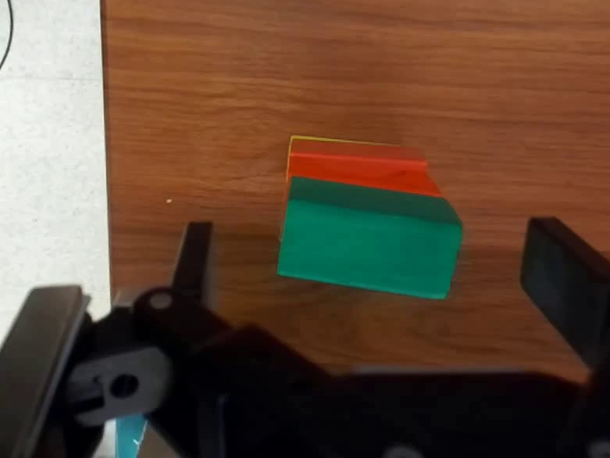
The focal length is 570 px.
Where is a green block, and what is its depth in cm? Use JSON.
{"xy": [370, 237], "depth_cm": 21.8}
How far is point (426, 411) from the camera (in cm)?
8.7
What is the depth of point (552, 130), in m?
0.31
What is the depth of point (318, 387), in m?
0.08
